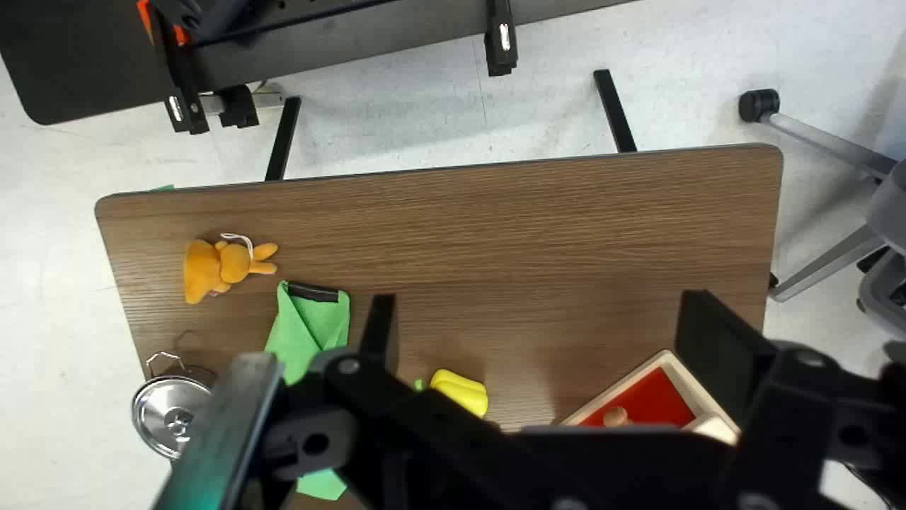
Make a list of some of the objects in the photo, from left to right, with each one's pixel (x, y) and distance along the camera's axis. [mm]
- silver metal pot: [164, 409], 550 mm
- orange plush toy: [208, 268], 497 mm
- green cloth: [302, 328], 522 mm

